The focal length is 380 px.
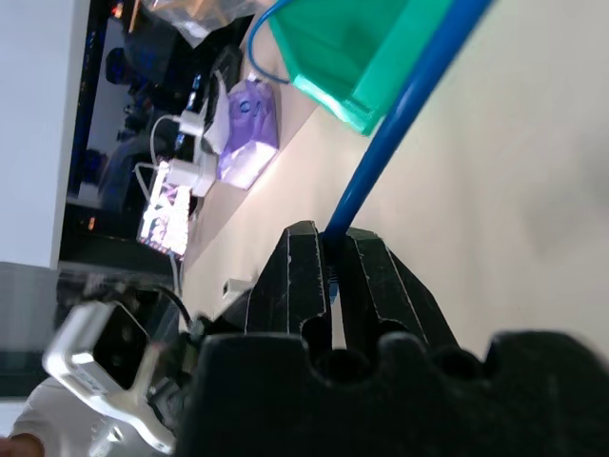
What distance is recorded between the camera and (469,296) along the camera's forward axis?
0.616 ft

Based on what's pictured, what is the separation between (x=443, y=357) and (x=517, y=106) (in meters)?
0.170

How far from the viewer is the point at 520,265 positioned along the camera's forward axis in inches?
6.63

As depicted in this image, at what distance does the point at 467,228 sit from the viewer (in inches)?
7.73

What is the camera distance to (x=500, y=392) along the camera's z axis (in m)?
0.051

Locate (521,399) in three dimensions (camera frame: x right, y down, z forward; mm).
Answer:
(30, 23, 50)

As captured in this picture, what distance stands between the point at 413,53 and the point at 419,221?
10.6 cm

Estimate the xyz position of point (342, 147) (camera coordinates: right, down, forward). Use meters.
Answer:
(0.038, -0.069, 0.326)

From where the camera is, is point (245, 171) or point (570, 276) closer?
point (570, 276)

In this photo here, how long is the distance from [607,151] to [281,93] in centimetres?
39.7

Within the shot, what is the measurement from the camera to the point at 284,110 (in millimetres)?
467

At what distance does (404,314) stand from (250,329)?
0.029 metres

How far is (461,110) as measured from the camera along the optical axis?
0.703ft

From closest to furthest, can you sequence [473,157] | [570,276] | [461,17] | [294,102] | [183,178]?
[461,17] < [570,276] < [473,157] < [294,102] < [183,178]

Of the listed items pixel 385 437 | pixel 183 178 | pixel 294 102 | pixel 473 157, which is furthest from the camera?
pixel 183 178

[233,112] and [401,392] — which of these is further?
[233,112]

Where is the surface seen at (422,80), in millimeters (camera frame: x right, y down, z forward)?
(26, -31, 80)

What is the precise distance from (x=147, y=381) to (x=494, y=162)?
227 mm

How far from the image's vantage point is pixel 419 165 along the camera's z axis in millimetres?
237

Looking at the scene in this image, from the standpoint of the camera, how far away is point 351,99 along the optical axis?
25.4 centimetres

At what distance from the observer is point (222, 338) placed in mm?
61

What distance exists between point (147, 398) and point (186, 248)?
1.886 ft

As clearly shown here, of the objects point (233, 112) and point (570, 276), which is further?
point (233, 112)
